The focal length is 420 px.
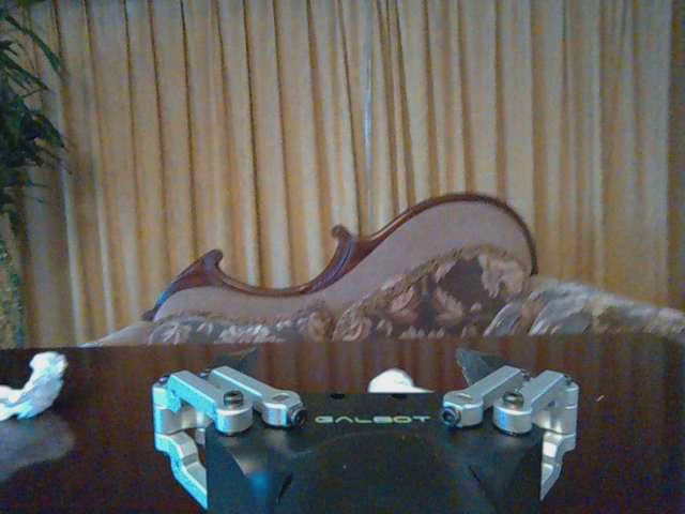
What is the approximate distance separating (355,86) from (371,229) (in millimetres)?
764

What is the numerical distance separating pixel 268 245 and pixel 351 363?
73.79 inches

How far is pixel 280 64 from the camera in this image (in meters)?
2.23

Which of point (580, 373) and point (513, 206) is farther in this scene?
point (513, 206)

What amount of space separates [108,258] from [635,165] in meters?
2.91

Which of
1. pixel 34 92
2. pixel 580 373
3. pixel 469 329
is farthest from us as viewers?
pixel 34 92

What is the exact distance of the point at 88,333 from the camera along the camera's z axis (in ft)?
7.93

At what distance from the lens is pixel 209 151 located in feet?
7.53

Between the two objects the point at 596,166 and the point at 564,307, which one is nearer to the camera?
the point at 564,307

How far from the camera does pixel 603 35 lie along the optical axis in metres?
2.14

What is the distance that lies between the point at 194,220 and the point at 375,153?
106.6 centimetres

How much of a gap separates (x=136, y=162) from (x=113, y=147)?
154mm

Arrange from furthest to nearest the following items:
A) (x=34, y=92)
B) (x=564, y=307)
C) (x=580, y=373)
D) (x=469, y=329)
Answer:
(x=34, y=92) > (x=469, y=329) > (x=564, y=307) > (x=580, y=373)

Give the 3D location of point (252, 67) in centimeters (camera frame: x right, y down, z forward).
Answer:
(-46.6, -103.4, 224.3)

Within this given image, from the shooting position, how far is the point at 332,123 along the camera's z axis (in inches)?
88.02

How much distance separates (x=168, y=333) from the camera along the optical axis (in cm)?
155.3

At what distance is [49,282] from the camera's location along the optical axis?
241.2 centimetres

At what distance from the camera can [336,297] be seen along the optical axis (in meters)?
1.75

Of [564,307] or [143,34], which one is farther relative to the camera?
[143,34]

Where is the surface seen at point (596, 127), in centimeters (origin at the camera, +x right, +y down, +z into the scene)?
(134.7, -69.0, 217.0)

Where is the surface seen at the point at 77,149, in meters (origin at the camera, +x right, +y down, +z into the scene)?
(-1.475, -0.625, 2.344)

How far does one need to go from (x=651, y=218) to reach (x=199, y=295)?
90.79 inches

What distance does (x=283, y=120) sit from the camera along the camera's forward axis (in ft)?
7.40
